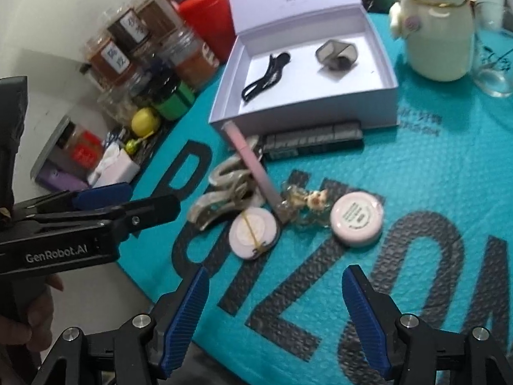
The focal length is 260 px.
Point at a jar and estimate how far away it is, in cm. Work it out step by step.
Location: (357, 219)
Edge pixels: (329, 219), (383, 219)
Size in pixels = 383 - 329 = 54 px
Actual size ≈ 4.9 cm
Distance from the camera = focal length × actual size / size in pixels = 260 × 4.9 / 54 = 23.6 cm
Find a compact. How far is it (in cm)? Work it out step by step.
Location: (253, 234)
Edge pixels: (231, 248), (273, 217)
Size in pixels = √((273 - 231)² + (248 - 217)²) = 52 px
Actual size ≈ 5.6 cm
Distance from the camera = focal length × actual size / size in pixels = 260 × 5.6 / 52 = 28.0 cm
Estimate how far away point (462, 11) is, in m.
0.169
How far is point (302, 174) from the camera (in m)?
0.286
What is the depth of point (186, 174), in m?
0.358
